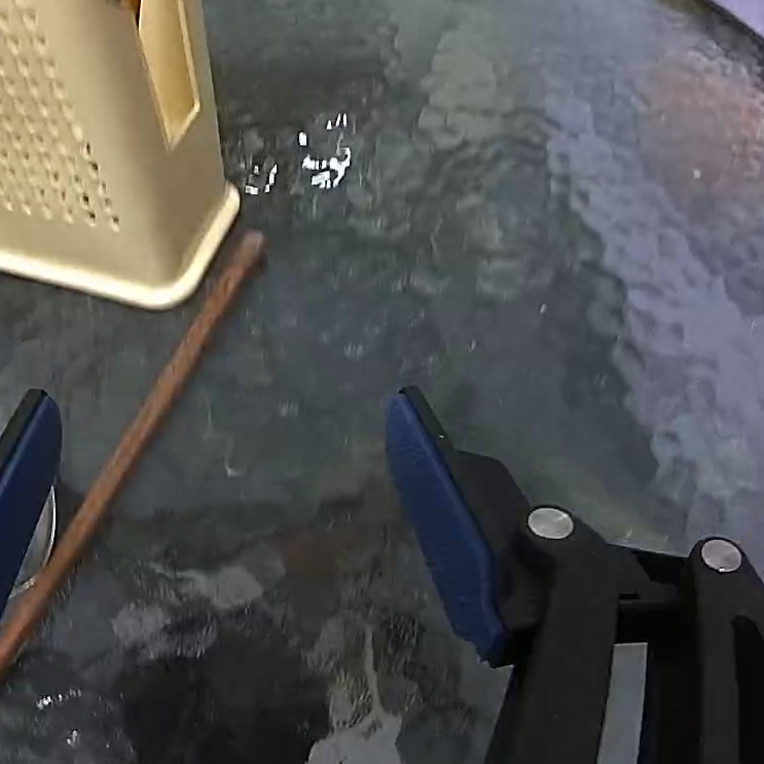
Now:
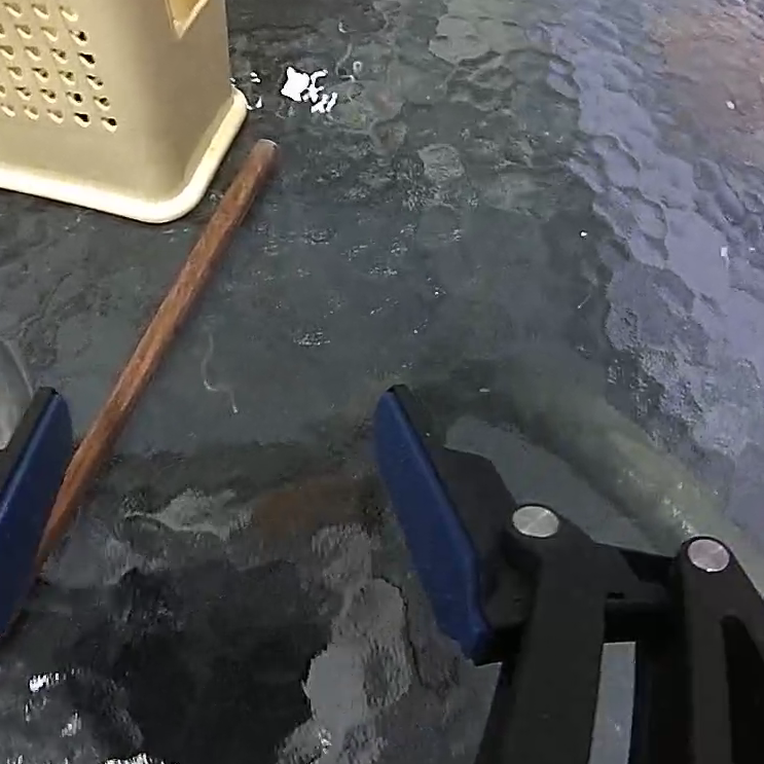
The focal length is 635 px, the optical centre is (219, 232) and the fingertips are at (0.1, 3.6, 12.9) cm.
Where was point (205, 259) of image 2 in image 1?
[199, 339]
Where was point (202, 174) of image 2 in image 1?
[197, 264]
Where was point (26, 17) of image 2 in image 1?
[39, 130]
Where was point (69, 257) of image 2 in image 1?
[80, 337]
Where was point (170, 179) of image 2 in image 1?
[168, 269]
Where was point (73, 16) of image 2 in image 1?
[79, 131]
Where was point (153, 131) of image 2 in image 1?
[152, 228]
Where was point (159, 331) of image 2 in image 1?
[158, 400]
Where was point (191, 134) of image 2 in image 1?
[187, 229]
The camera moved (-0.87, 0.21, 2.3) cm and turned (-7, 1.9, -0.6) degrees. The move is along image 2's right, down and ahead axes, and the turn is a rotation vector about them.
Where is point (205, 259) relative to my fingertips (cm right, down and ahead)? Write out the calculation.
Match in image 1: (199, 339)
Lens distortion: small
Corrected for the turn = (199, 339) rotated by (7, -1.9, 0.6) degrees = (178, 260)
Shift in x = 178 - 205 = -27 px
Pixels from centre = 178 - 219 = -41 px
Depth = (focal length * move right - pixels from centre * move ahead) / shift = (635 * (-0.87) - (-41) * 2.3) / (-27) = (-552.45 - (-94.3)) / (-27) = -458.15 / (-27) = 17.0 cm
Right of the camera = (x - centre x) * depth / focal length = (205 - 219) * 17.0 / 635 = -0.4 cm
Down from the camera = (y - centre y) * depth / focal length = (259 - 232) * 17.0 / 635 = 0.7 cm
From the fingertips = (right, down, depth) - fingertips = (-0.4, 0.7, 17.0) - (0.1, 3.6, 12.9) = (-0.5, -2.9, 4.1) cm
Between the fingers? no
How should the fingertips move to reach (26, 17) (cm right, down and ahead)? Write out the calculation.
Match in image 1: (39, 130)
Lens distortion: too large to triangulate
Estimated depth ≈ 14.4 cm
Right of the camera ≈ -4.7 cm
Down from the camera ≈ -5.3 cm
From the fingertips = (right, down, depth) - fingertips = (-4.7, -5.3, 14.4) - (0.1, 3.6, 12.9) = (-4.8, -8.9, 1.5) cm
Between the fingers? no
